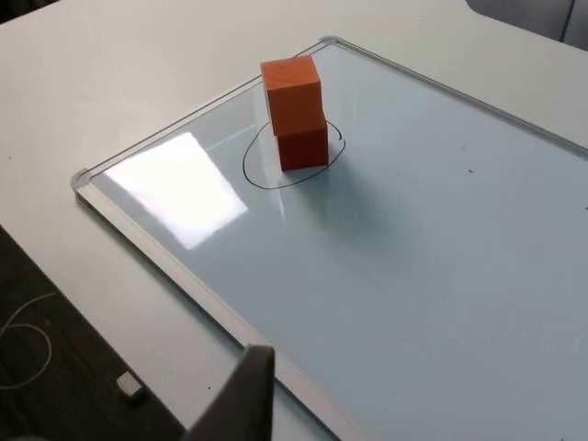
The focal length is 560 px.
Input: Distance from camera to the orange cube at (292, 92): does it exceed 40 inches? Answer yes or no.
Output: No
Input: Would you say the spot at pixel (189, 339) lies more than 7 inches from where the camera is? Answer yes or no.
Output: Yes
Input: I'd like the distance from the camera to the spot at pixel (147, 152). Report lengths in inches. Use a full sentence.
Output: The range from the camera to the spot at pixel (147, 152) is 24.1 inches.
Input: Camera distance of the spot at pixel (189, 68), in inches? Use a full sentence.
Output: The depth of the spot at pixel (189, 68) is 28.9 inches.
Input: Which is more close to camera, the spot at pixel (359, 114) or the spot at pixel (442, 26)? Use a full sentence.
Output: Depth-wise, of the spot at pixel (359, 114) and the spot at pixel (442, 26), the nearer is the spot at pixel (359, 114).
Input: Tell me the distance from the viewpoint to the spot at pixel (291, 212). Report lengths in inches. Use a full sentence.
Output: As far as I can tell, the spot at pixel (291, 212) is 21.1 inches from the camera.
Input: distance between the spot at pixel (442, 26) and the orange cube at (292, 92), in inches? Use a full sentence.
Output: From the spot at pixel (442, 26) to the orange cube at (292, 92) it is 15.2 inches.
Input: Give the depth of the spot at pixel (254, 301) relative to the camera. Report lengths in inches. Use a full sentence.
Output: From the lens, the spot at pixel (254, 301) is about 18.2 inches away.
